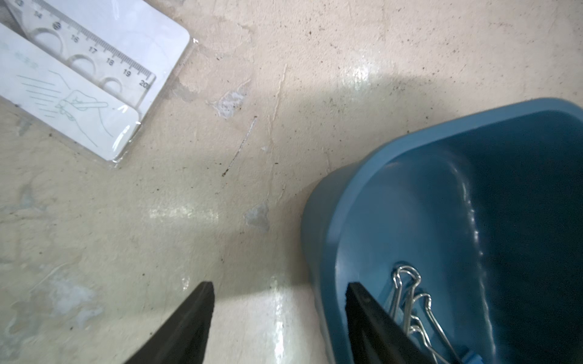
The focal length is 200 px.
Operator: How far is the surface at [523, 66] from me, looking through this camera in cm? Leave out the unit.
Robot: 17.0
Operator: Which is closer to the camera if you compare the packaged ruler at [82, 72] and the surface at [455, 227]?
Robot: packaged ruler at [82, 72]
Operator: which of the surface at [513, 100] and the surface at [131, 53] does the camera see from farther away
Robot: surface at [513, 100]
